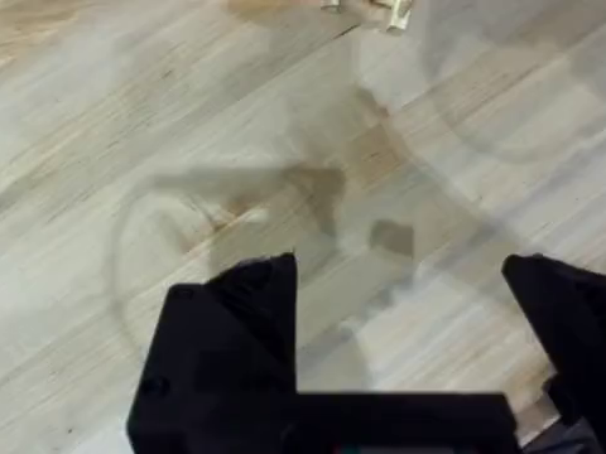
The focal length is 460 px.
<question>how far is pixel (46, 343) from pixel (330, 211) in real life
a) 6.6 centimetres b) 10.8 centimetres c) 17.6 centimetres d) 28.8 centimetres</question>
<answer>d) 28.8 centimetres</answer>
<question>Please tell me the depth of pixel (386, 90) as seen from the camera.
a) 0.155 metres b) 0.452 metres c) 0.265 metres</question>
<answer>b) 0.452 metres</answer>
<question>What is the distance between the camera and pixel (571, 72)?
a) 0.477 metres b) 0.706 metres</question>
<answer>a) 0.477 metres</answer>
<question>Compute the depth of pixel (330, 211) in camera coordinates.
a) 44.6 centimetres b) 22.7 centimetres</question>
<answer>a) 44.6 centimetres</answer>
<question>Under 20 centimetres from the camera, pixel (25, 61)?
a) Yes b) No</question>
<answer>b) No</answer>
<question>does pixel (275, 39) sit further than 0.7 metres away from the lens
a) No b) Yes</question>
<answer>a) No</answer>
